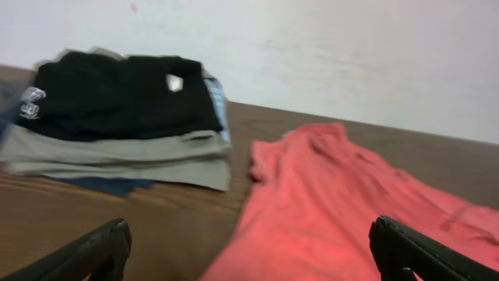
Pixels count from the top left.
How far should the hand move laterally to line up with the red cloth seen at (x=328, y=186) in cm? Number only. Count left as positive.
=> -12.2
From the fingertips, how far forward (along the gripper axis) is the red cloth seen at (x=328, y=186) in cm? Number only.
=> 25.8
